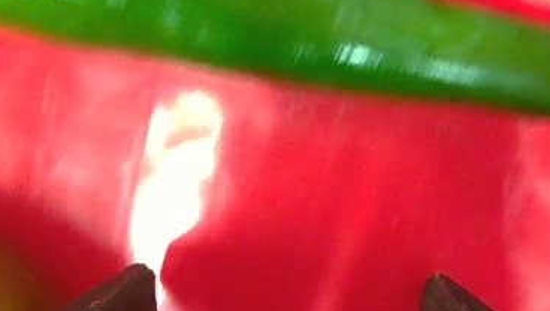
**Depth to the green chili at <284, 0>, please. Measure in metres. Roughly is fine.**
0.12 metres.

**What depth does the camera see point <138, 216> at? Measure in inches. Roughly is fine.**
6 inches.

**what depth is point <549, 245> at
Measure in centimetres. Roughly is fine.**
14 centimetres.

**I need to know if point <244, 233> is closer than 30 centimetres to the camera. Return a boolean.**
True

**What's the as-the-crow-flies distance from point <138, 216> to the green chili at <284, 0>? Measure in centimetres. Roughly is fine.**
6 centimetres.

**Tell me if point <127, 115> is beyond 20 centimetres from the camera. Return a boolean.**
False

